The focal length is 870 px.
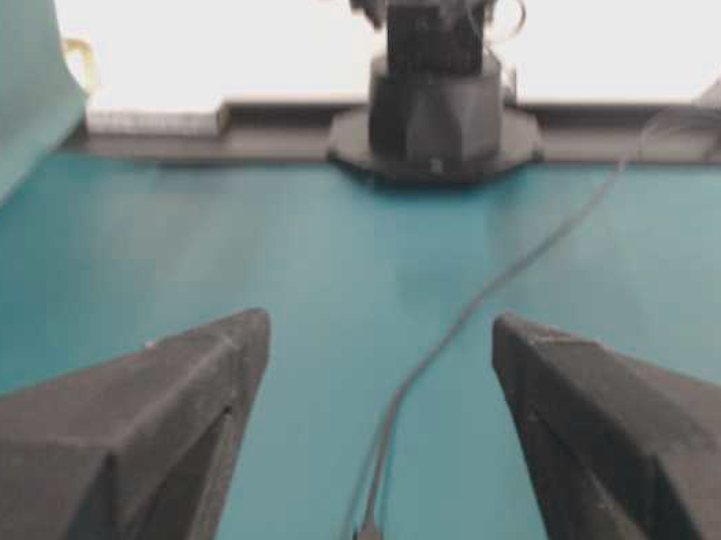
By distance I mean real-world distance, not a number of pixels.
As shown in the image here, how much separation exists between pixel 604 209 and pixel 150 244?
33.1 cm

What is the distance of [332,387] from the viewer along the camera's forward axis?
0.478m

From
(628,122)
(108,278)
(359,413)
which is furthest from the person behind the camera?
(628,122)

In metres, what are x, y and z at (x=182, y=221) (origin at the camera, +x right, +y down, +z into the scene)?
(-0.132, -0.036, 0.645)

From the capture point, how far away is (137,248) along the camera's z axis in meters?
0.612

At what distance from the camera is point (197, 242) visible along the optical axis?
61.9 cm

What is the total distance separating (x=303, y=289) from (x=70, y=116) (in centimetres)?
38.6

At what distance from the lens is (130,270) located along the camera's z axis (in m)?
0.588

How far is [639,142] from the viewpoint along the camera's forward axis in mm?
744

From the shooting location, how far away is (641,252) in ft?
1.931

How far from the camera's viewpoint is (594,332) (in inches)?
20.23

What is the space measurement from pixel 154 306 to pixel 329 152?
23.8cm

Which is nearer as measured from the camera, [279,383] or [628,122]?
[279,383]

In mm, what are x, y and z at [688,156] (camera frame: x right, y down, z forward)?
(272, -94, 718)

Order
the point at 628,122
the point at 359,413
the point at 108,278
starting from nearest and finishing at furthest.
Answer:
1. the point at 359,413
2. the point at 108,278
3. the point at 628,122

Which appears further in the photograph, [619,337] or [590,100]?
[590,100]

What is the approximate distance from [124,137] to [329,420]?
43.6 centimetres

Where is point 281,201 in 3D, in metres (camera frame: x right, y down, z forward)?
(-0.060, -0.053, 0.669)

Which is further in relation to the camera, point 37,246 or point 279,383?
point 37,246

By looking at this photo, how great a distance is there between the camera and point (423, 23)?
26.79 inches

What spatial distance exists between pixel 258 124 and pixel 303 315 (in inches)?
12.52

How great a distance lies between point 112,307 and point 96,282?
34mm

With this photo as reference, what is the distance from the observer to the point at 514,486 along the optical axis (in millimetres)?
415
